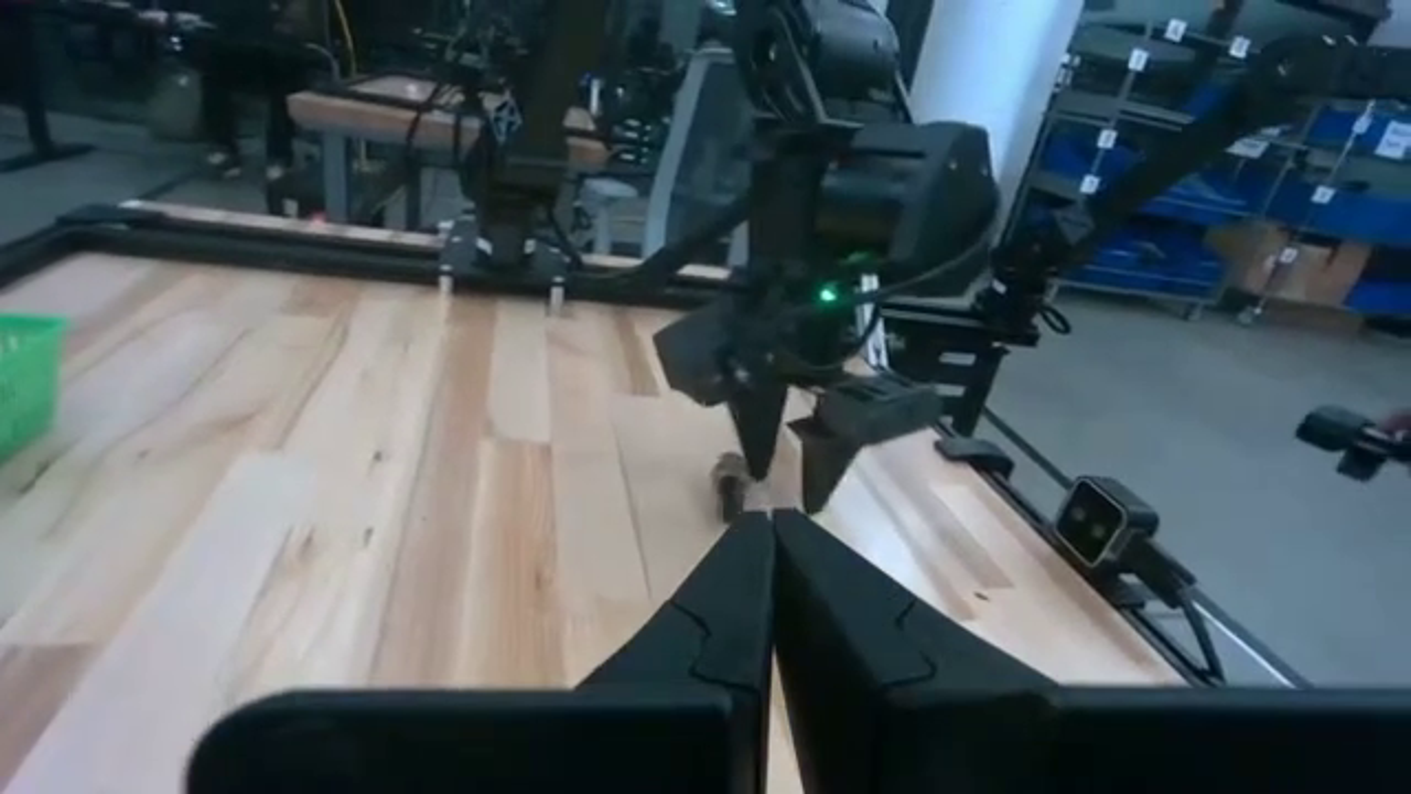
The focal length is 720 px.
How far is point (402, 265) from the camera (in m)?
0.696
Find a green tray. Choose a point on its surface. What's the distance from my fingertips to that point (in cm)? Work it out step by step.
Where the fingertips would meet: at (776, 529), depth ≈ 11.0 cm
Green tray: at (36, 387), depth ≈ 37.5 cm
Ahead = object depth − fingertip depth = 37.5 − 11.0 = 26.5 cm
Right of the fingertips ≈ -36.8 cm
Down from the fingertips ≈ -2.8 cm
Distance = √(ahead² + right² + down²) = √(26.5² + (-36.8)² + (-2.8)²) = 45.4 cm
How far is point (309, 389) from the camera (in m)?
0.478
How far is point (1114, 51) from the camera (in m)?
3.839
